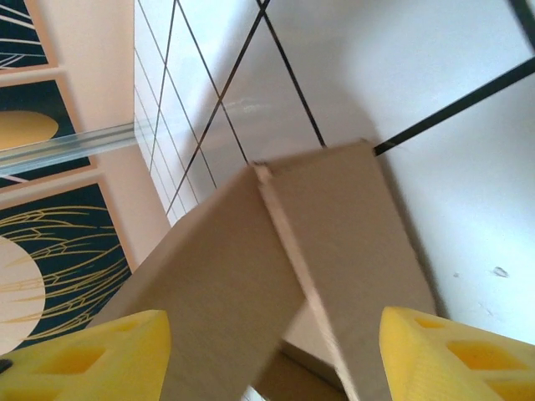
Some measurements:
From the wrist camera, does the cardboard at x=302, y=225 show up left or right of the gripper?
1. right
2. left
1
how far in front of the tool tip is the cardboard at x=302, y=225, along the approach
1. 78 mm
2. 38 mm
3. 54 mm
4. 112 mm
2
